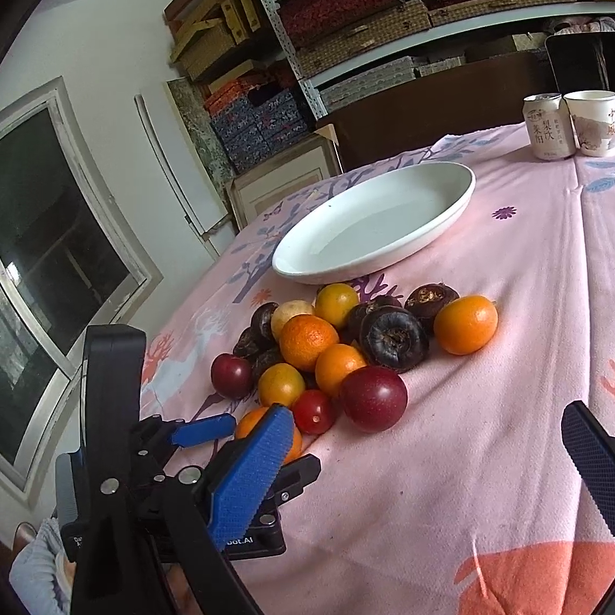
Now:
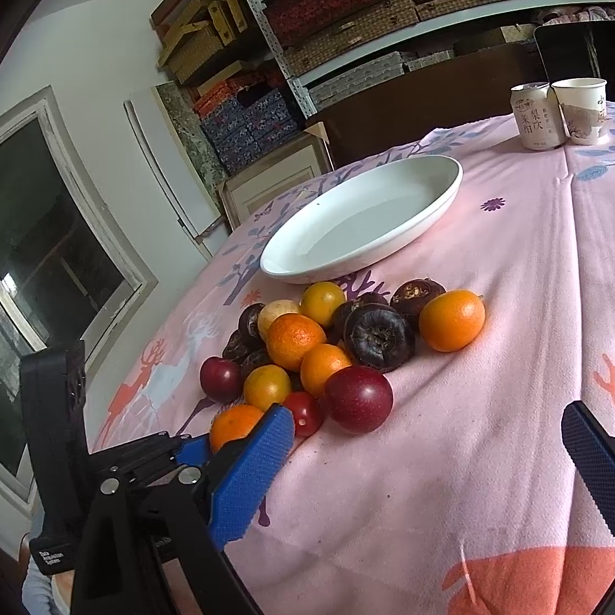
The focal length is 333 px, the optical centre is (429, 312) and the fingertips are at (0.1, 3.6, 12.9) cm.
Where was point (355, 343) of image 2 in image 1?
[371, 343]
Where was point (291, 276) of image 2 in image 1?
[303, 277]
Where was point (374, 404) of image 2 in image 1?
[390, 403]
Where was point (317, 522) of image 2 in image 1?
[329, 518]
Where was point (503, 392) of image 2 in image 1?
[514, 394]
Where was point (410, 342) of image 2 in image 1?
[425, 344]
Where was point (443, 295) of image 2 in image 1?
[458, 300]
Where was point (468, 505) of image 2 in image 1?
[479, 502]
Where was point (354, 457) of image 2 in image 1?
[368, 455]
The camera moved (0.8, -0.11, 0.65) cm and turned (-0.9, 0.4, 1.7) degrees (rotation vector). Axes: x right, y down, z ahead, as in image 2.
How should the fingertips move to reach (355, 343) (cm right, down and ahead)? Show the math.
Match in image 1: (371, 343)
Lens distortion: small
With the camera's turn undone = (371, 343) rotated by (0.9, -0.4, -1.7) degrees = (370, 340)
Parallax in x = 370 - 355 = 15 px
Pixels from centre = 370 - 429 = -59 px
Depth = (focal length × move right - pixels from centre × move ahead) / parallax = (333 × 0.8 - (-59) × 0.65) / 15 = (266.4 - (-38.35)) / 15 = 304.75 / 15 = 20.3 cm
Right of the camera = (x - centre x) × depth / focal length = (355 - 429) × 20.3 / 333 = -4.5 cm
Down from the camera = (y - centre y) × depth / focal length = (343 - 312) × 20.3 / 333 = 1.9 cm
Offset = (right, down, depth) - fingertips = (-4.5, 1.9, 20.3) - (0.1, 3.6, 12.9) = (-4.6, -1.7, 7.4) cm
Is that point where the fingertips would close? no
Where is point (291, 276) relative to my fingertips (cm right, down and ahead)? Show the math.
Match in image 1: (303, 277)
Lens distortion: small
With the camera's turn undone = (303, 277) rotated by (0.9, -0.4, -1.7) degrees = (299, 275)
Parallax in x = 299 - 291 = 8 px, too small to triangulate
Depth by eye ≈ 29.0 cm
Right of the camera ≈ -12.9 cm
Down from the camera ≈ -3.3 cm
Offset = (right, down, depth) - fingertips = (-12.9, -3.3, 29.0) - (0.1, 3.6, 12.9) = (-13.0, -6.9, 16.1) cm
Is that point where the fingertips would close? no
